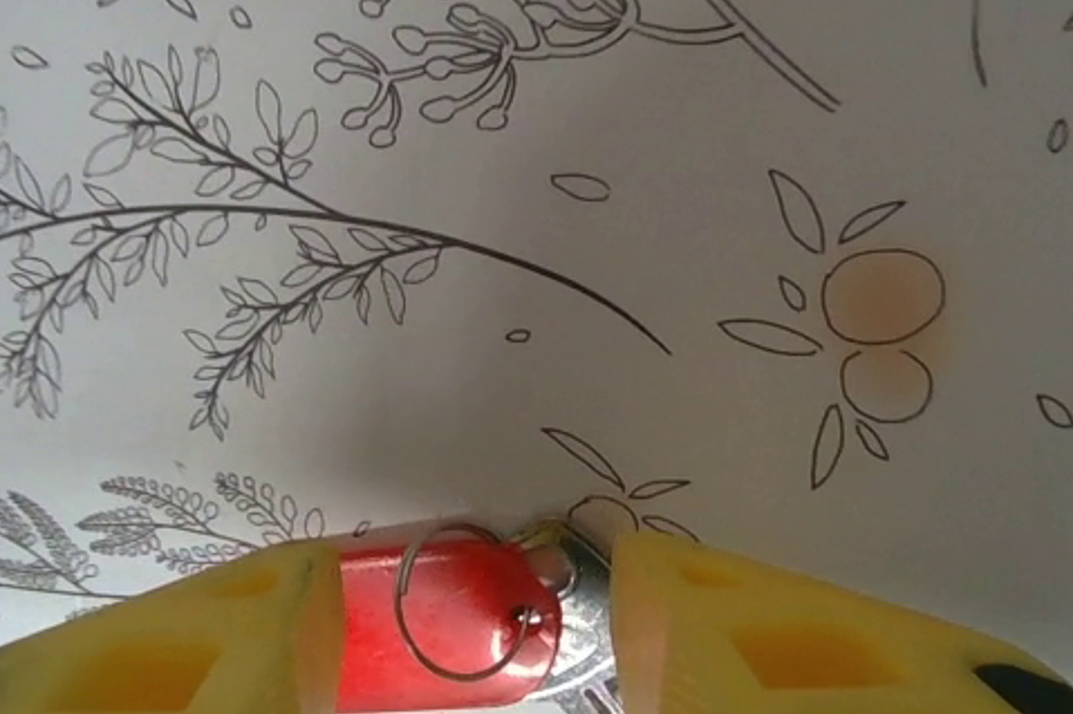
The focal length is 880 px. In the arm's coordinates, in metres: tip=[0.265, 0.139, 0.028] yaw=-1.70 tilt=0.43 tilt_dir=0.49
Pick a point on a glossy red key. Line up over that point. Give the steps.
Glossy red key: at (471, 592)
Going straight down, the gripper lands at: (510, 513)
Gap right in the image ≈ -0.004 m
Gap up in the image ≈ -0.009 m
Image right, in the arm's axes = (cos(yaw), sin(yaw)) = (cos(-1.70), sin(-1.70)) = (-0.129, -0.992)
Image up, in the arm's axes = (-sin(yaw), cos(yaw)) = (0.992, -0.129)
Move = gap right × image right + gap up × image up = -0.004 × (-0.129, -0.992) + (-0.009) × (0.992, -0.129) = (-0.008, 0.005) m
Target = tip + move = (0.265, 0.139) + (-0.008, 0.005) = (0.257, 0.144) m
Length of the move = √((-0.008)² + 0.005²) = 0.009 m
Lined up before moving (within 0.02 m)? 0.009 < 0.02, so yes
